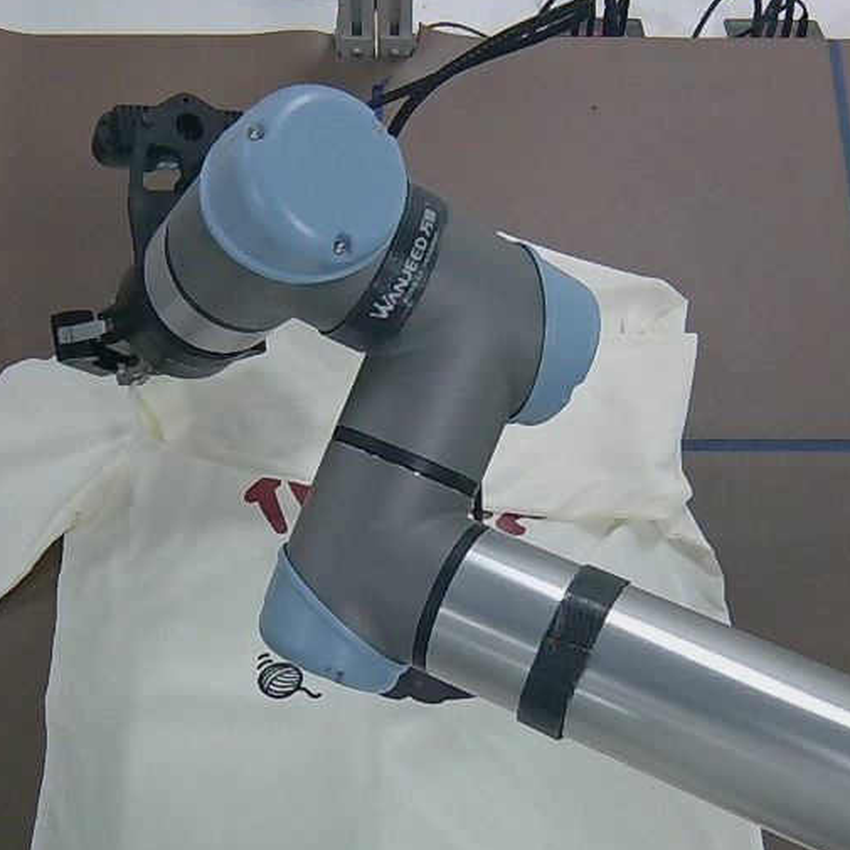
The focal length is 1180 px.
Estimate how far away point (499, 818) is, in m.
0.797
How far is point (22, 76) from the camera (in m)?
1.022
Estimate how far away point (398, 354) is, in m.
0.530
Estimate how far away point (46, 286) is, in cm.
94.4
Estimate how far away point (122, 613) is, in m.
0.851
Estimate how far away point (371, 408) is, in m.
0.534
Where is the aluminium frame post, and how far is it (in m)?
(374, 21), 0.993 m
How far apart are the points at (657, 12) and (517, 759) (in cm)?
81.9
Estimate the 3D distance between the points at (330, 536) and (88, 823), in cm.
36.1
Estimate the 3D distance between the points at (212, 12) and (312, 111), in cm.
84.2
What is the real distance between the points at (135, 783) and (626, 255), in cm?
57.1
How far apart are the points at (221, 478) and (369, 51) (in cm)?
42.0
